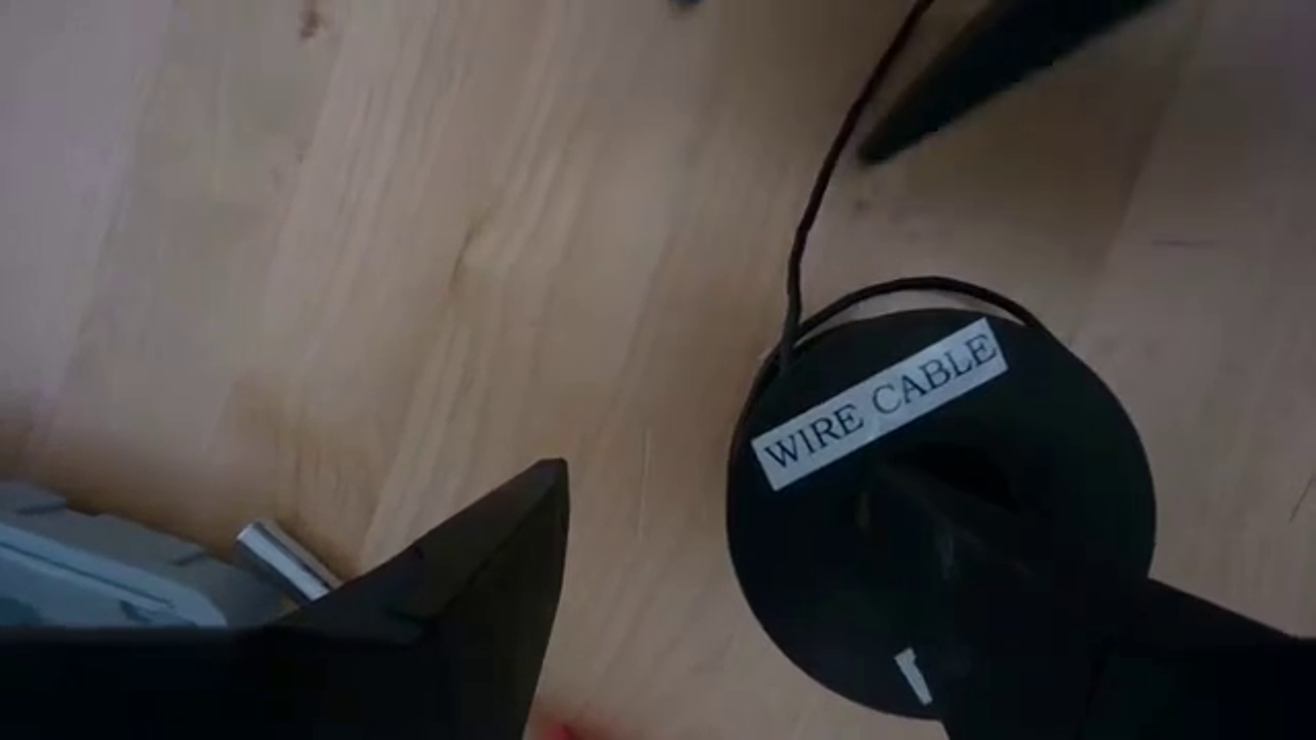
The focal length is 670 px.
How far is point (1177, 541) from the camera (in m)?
0.135
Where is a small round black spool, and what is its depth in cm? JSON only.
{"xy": [1031, 442], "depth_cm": 10.2}
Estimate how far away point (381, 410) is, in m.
0.153
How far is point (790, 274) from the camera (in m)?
0.141
